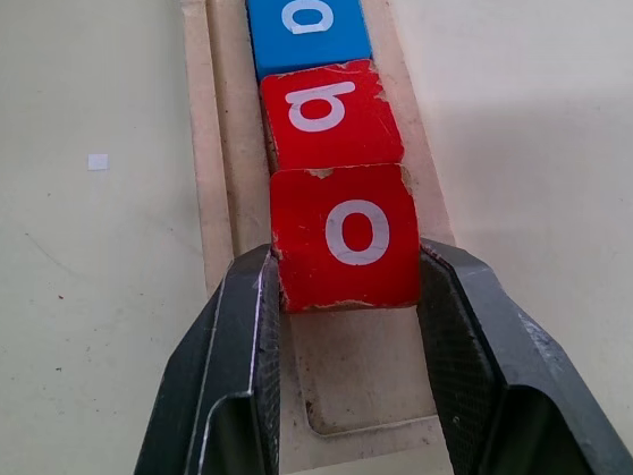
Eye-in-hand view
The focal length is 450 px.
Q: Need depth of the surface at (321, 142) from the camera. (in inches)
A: 4.4
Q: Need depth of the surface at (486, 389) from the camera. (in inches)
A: 2.4
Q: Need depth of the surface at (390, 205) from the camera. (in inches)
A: 3.7
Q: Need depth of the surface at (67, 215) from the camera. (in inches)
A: 4.5
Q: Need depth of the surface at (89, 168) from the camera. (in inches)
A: 4.7
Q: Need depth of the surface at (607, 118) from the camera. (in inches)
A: 4.9
